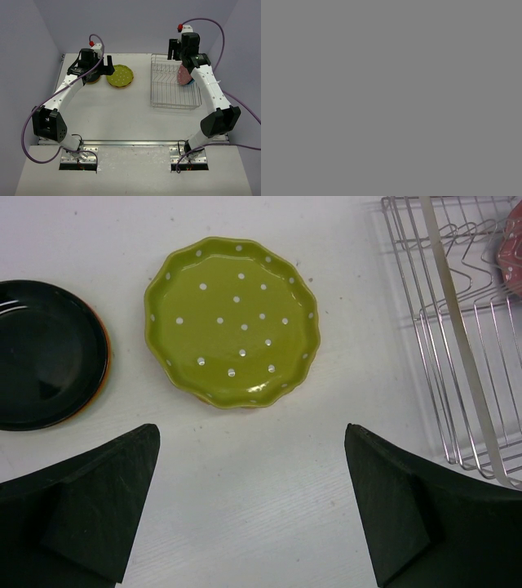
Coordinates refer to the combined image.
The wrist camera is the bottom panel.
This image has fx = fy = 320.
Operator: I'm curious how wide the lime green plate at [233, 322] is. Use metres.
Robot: 0.187 m
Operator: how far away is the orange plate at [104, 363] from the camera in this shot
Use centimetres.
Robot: 31.8 cm
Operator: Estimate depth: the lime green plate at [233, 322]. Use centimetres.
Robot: 35.0 cm
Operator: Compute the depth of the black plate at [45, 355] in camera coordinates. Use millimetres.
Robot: 316 mm
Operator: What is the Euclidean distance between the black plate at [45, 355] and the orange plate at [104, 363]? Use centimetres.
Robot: 6.0 cm
